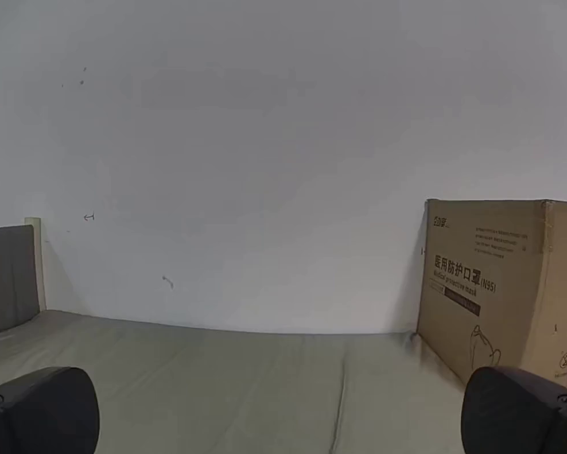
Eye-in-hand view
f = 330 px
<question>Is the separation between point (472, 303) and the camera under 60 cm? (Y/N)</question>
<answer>N</answer>
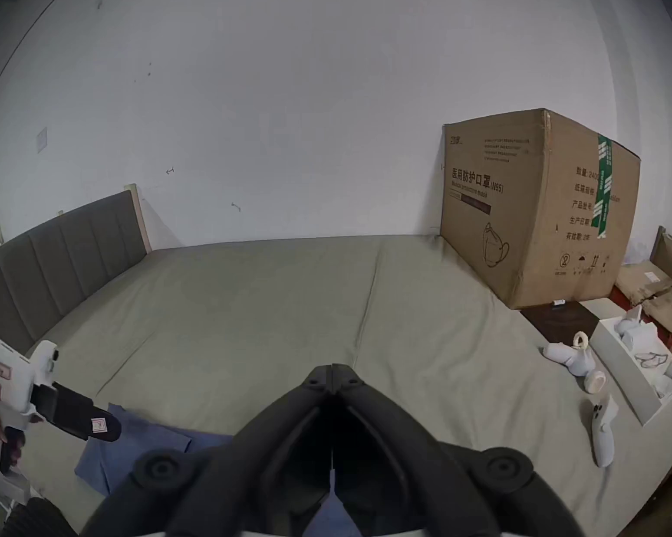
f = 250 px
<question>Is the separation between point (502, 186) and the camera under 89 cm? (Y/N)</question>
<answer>Y</answer>
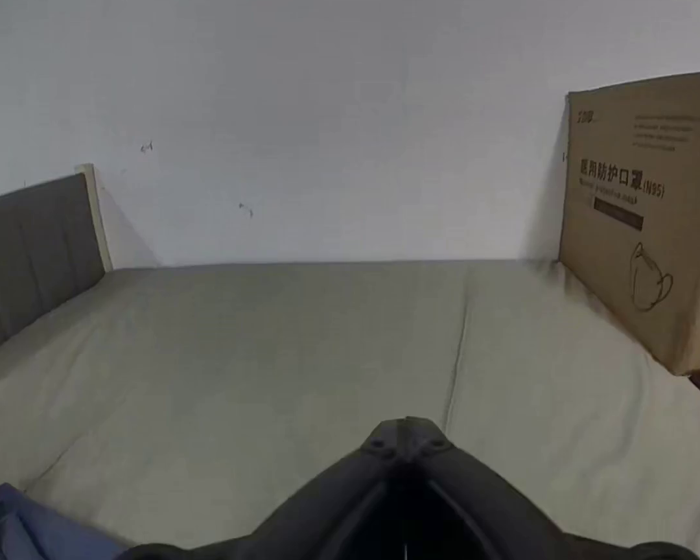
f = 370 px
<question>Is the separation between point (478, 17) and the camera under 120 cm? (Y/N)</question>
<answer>Y</answer>
